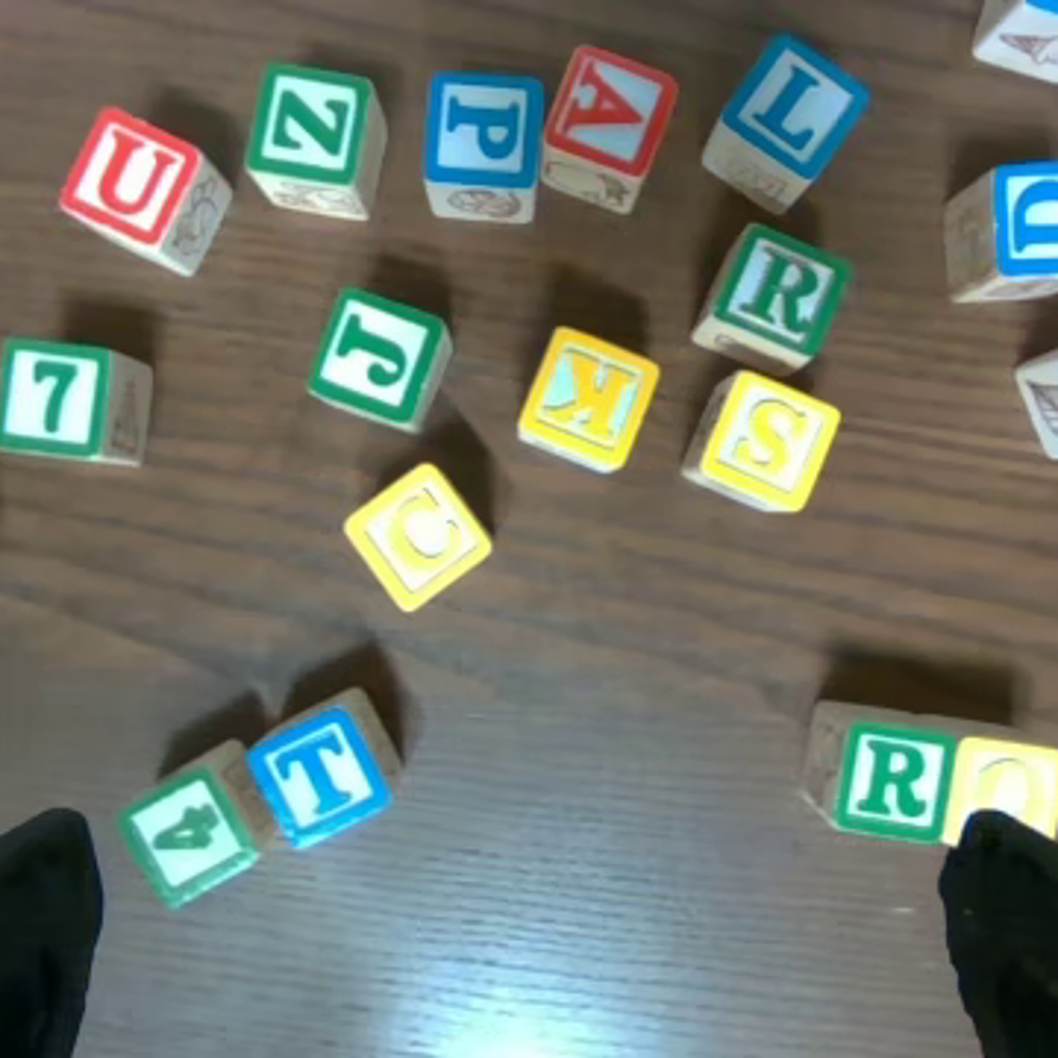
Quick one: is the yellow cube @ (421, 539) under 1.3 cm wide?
No
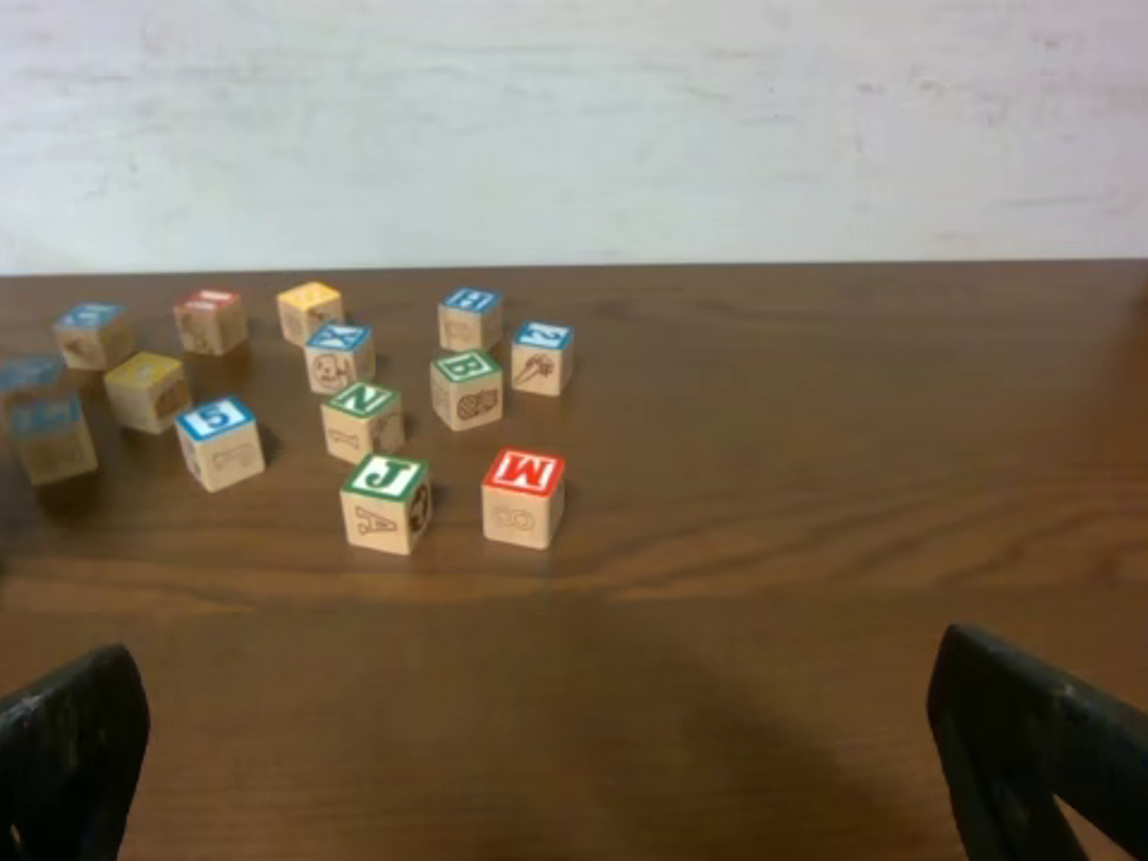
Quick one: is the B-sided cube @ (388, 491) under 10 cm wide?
Yes
